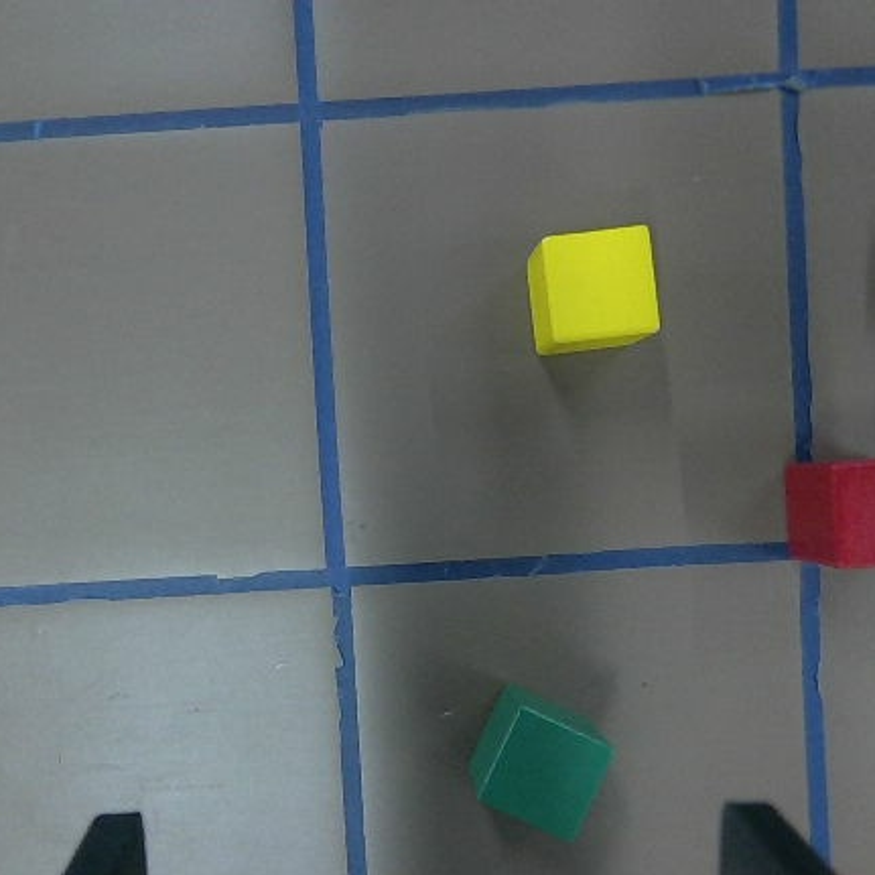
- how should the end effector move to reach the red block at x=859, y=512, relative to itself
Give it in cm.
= right 22.0, up 1.6 and forward 28.0
